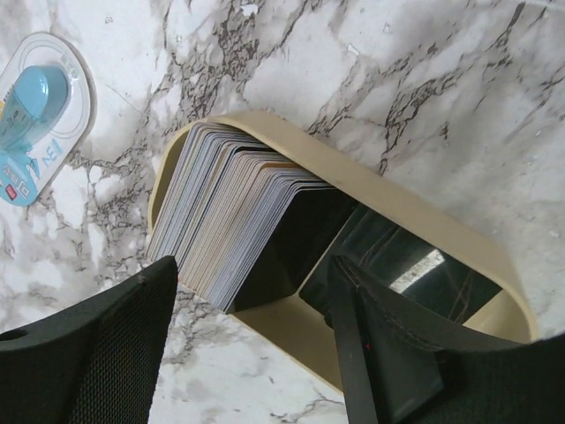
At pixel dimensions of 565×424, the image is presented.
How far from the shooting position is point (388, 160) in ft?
0.628

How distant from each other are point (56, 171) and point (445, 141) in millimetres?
274

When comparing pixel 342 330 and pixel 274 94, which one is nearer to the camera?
pixel 342 330

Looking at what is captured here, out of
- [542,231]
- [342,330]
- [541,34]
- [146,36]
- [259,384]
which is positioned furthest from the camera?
[259,384]

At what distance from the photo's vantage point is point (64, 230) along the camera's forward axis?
1.024ft

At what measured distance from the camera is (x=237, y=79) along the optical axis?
20.7 centimetres

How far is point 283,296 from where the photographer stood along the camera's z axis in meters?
0.229

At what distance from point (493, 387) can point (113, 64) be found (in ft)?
0.838

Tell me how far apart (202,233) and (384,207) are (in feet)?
0.276

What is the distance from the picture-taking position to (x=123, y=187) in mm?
268

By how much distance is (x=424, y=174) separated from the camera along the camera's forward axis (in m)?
0.187

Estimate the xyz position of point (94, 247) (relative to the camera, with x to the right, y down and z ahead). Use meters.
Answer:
(-0.153, 0.029, 0.305)

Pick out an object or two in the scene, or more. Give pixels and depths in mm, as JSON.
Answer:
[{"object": "gold tin", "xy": [424, 221], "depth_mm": 164}, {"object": "round blister pack", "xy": [29, 114], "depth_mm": 251}]

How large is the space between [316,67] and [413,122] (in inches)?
2.12

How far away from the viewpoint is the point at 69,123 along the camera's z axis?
0.262 m

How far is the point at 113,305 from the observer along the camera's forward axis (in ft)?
0.304

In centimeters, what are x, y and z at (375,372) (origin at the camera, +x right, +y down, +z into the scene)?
(2.2, 3.8, 9.1)

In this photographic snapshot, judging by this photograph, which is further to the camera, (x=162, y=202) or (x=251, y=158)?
(x=162, y=202)
